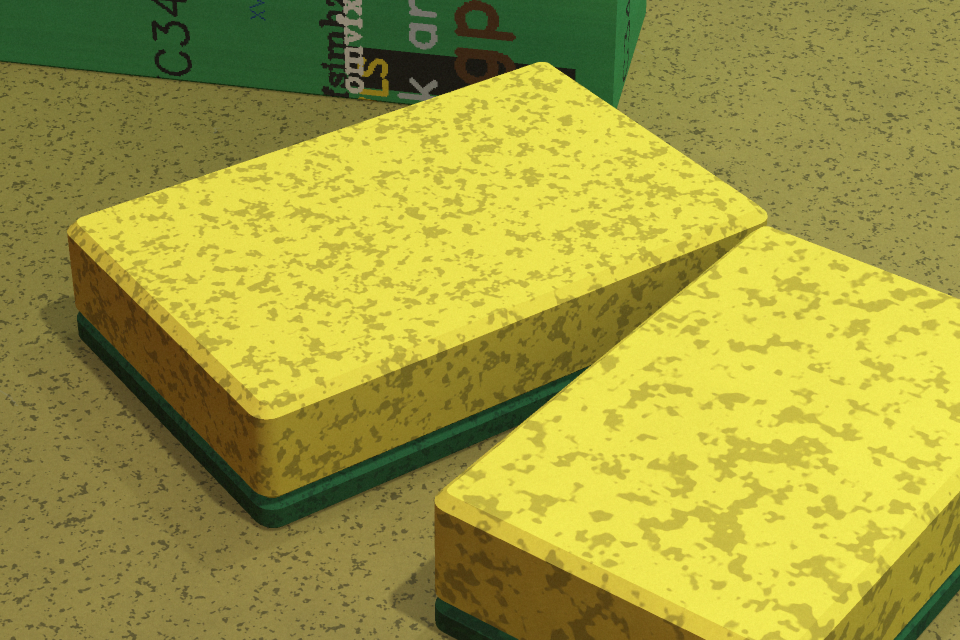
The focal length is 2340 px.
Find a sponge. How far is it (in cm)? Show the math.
Location: (394, 283)
Edge pixels: (129, 389), (727, 184)
Apparent size = sqrt((727 - 129)^2 + (389 - 184)^2) = 632 px
Real size ≈ 12.1 cm
Depth = focal length * real size / apparent size = 2340 * 12.1 / 632 = 44.8 cm
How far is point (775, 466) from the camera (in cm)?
37.8
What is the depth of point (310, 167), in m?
0.458
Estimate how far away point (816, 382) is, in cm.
39.7
